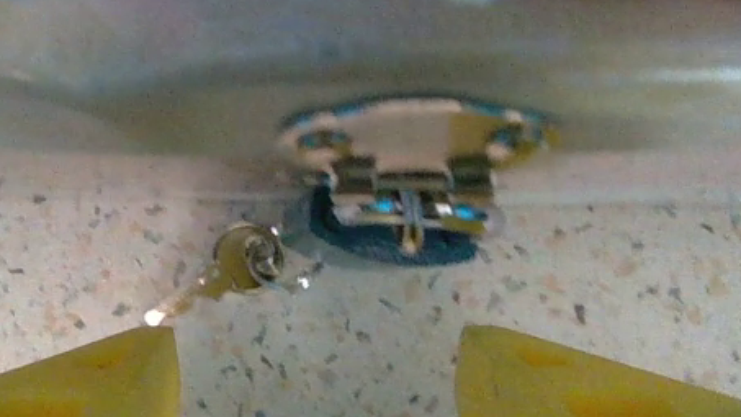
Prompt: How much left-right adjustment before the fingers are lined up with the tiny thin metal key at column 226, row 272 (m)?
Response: 0.017 meters left

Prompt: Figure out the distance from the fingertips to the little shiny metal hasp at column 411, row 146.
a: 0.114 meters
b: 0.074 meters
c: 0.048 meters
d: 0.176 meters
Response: c

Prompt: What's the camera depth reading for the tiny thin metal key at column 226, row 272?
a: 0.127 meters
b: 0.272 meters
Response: a

